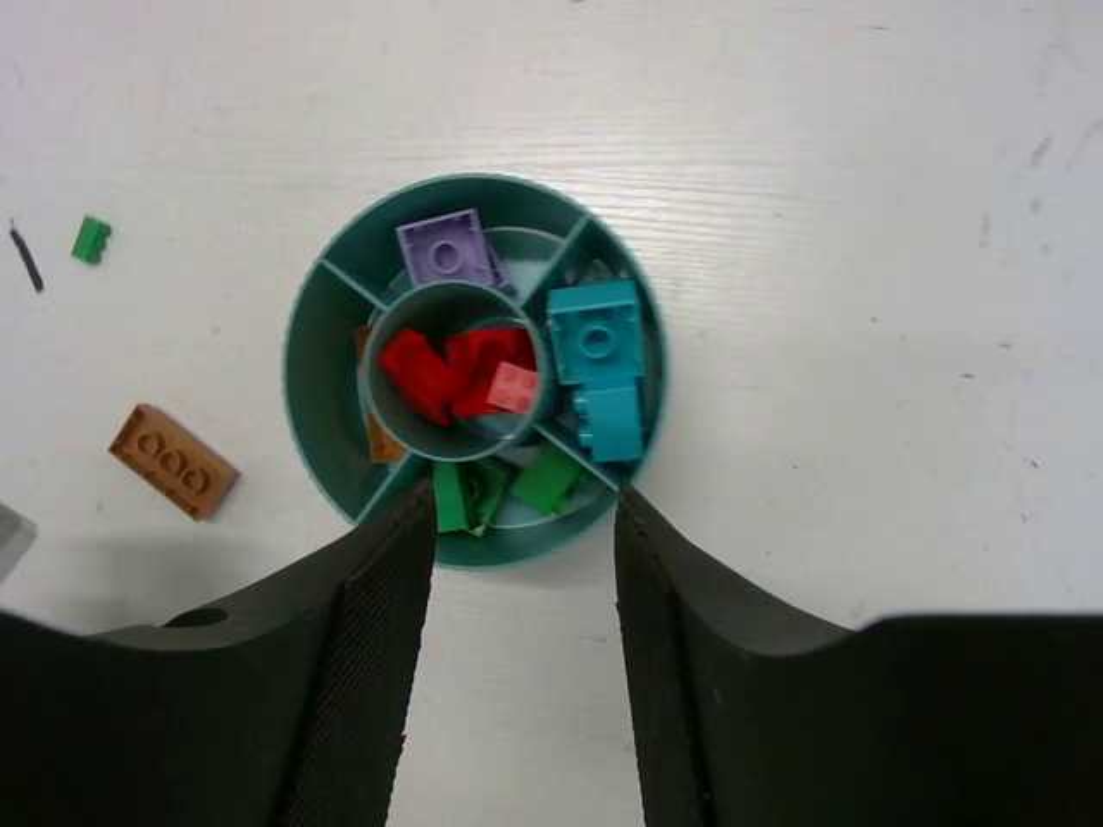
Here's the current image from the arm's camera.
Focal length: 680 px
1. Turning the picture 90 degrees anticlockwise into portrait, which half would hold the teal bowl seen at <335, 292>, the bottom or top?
bottom
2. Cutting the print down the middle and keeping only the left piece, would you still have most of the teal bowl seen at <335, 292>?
yes
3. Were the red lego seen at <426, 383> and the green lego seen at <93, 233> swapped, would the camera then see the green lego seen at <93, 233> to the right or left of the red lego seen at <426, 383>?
right
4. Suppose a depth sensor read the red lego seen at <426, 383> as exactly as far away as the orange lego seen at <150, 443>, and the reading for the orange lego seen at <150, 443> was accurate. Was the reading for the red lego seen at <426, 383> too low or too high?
too high
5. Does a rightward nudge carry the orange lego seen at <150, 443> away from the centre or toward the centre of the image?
toward the centre
